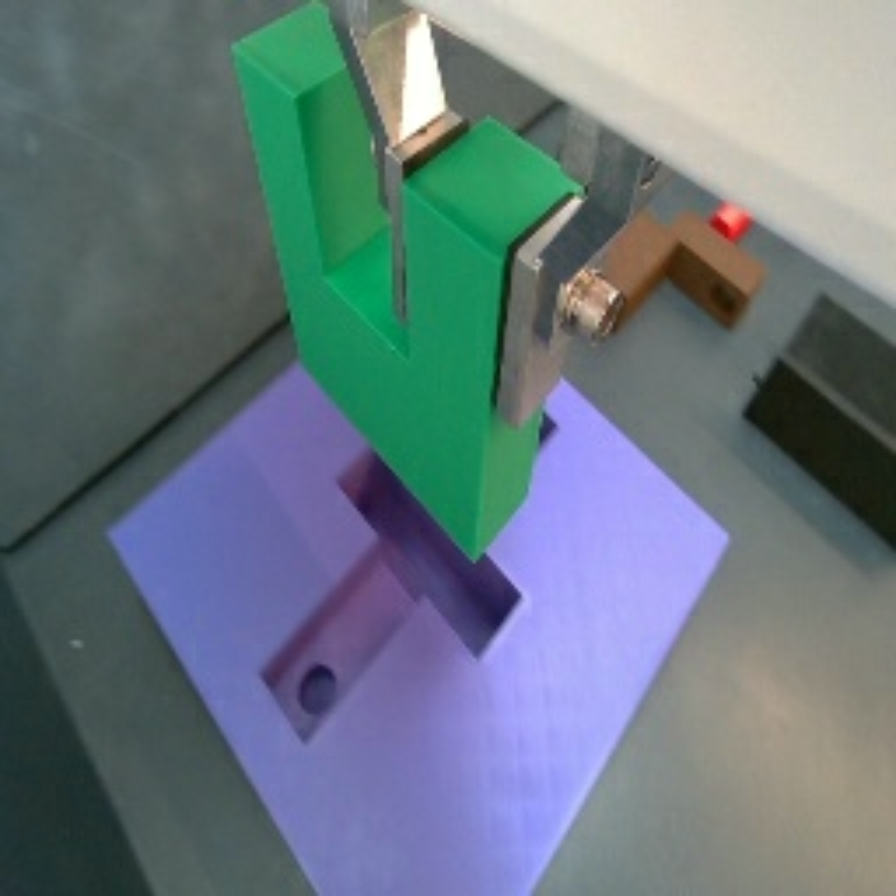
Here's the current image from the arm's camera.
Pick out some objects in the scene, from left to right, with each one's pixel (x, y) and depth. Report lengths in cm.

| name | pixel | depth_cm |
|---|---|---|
| purple square board | [411, 719] | 24.6 |
| brown plastic block | [638, 260] | 40.9 |
| brown plastic block | [722, 278] | 40.8 |
| red plastic object | [733, 222] | 44.8 |
| black rectangular block | [827, 404] | 34.0 |

